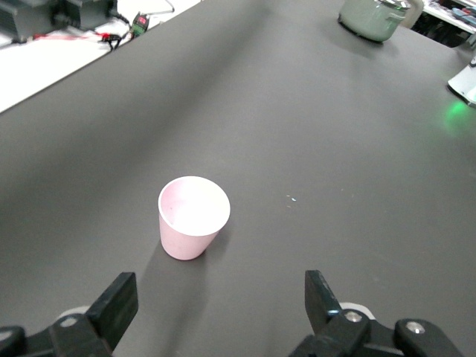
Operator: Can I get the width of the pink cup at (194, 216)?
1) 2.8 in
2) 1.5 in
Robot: 1
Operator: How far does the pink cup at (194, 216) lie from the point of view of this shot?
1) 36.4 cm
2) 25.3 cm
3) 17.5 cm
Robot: 1
